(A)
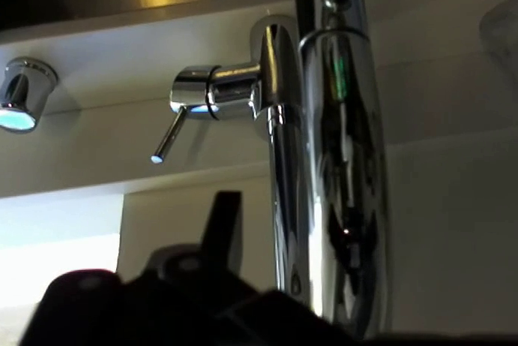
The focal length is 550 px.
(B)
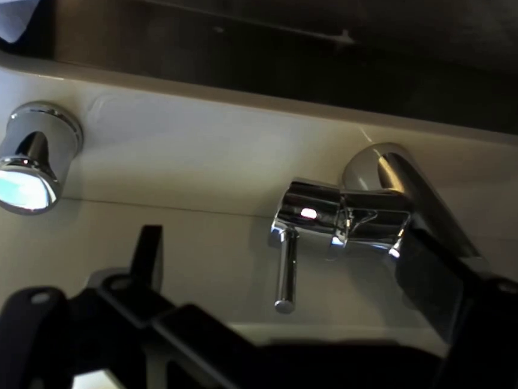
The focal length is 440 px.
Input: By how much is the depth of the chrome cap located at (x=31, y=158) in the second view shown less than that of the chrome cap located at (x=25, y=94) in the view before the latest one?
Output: 10.5 inches
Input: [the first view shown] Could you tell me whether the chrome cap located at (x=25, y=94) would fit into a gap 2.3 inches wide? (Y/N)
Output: Y
